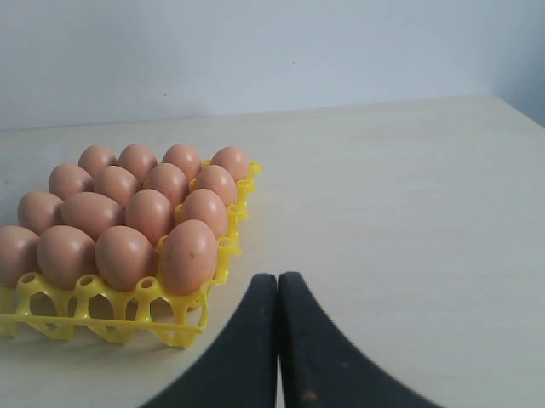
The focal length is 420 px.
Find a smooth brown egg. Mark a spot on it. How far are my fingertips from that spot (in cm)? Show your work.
Where the fingertips would meet: at (276, 304), depth ≈ 12.0 cm
Smooth brown egg: at (38, 208), depth ≈ 37.1 cm
Forward = object depth - fingertip depth = 37.1 - 12.0 = 25.1 cm
Right of the fingertips ≈ -20.5 cm
Down from the fingertips ≈ -1.5 cm
Total distance = √(forward² + right² + down²) = √(25.1² + (-20.5)² + (-1.5)²) = 32.4 cm
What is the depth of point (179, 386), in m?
0.07
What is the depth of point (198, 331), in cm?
29.3
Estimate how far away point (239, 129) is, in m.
0.65
